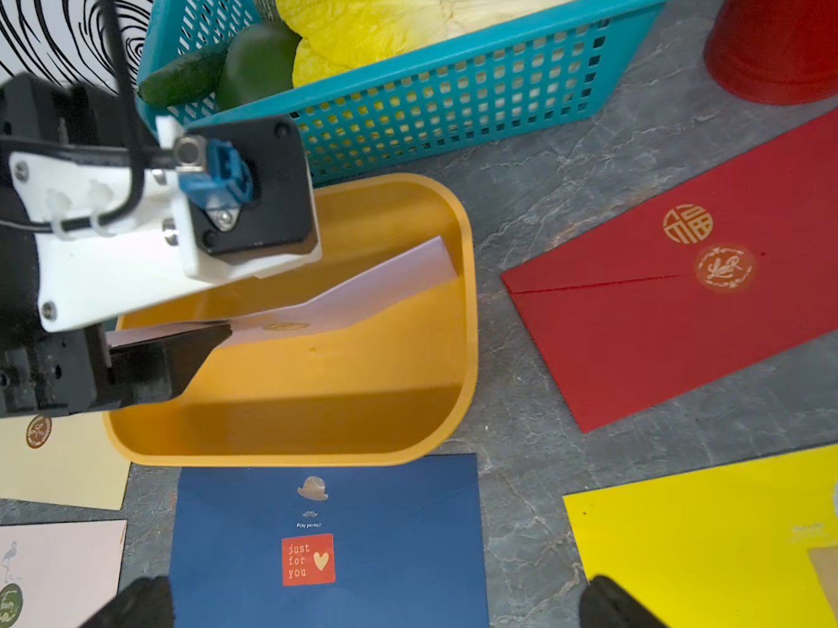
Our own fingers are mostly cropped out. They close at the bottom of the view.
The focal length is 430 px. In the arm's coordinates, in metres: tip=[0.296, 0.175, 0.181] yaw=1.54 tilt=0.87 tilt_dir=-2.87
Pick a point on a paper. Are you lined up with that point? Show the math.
Paper: pixel (395, 609)
Spot straight below the gripper: (476, 555)
Error right in the picture ≈ -0.049 m
Error up in the picture ≈ -0.029 m
Picture right, in the arm's axes = (cos(yaw), sin(yaw)) = (cos(1.54), sin(1.54)) = (0.031, 1.000)
Picture up, in the arm's axes = (-sin(yaw), cos(yaw)) = (-1.000, 0.031)
Move = error right × picture right + error up × picture up = -0.049 × (0.031, 1.000) + (-0.029) × (-1.000, 0.031) = (0.027, -0.050) m
New position = tip + move = (0.296, 0.175) + (0.027, -0.050) = (0.323, 0.125) m
Distance to move = √(0.027² + (-0.050)²) = 0.057 m
Lined up (within 0.02 m)? 0.057 ≥ 0.02, so no
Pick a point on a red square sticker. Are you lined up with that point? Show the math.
Red square sticker: pixel (306, 552)
Spot straight below the gripper: (476, 555)
Error right in the picture ≈ -0.108 m
Error up in the picture ≈ 0.000 m
Picture right, in the arm's axes = (cos(yaw), sin(yaw)) = (cos(1.54), sin(1.54)) = (0.031, 1.000)
Picture up, in the arm's axes = (-sin(yaw), cos(yaw)) = (-1.000, 0.031)
Move = error right × picture right + error up × picture up = -0.108 × (0.031, 1.000) + 0.000 × (-1.000, 0.031) = (-0.003, -0.108) m
New position = tip + move = (0.296, 0.175) + (-0.003, -0.108) = (0.293, 0.067) m
Distance to move = √((-0.003)² + (-0.108)²) = 0.108 m
Lined up (within 0.02 m)? 0.108 ≥ 0.02, so no
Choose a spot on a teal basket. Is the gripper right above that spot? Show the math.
Teal basket: pixel (527, 75)
Spot straight below the gripper: (476, 555)
Error right in the picture ≈ 0.057 m
Error up in the picture ≈ 0.251 m
Picture right, in the arm's axes = (cos(yaw), sin(yaw)) = (cos(1.54), sin(1.54)) = (0.031, 1.000)
Picture up, in the arm's axes = (-sin(yaw), cos(yaw)) = (-1.000, 0.031)
Move = error right × picture right + error up × picture up = 0.057 × (0.031, 1.000) + 0.251 × (-1.000, 0.031) = (-0.249, 0.065) m
New position = tip + move = (0.296, 0.175) + (-0.249, 0.065) = (0.047, 0.240) m
Distance to move = √((-0.249)² + 0.065²) = 0.257 m
Lined up (within 0.02 m)? 0.257 ≥ 0.02, so no
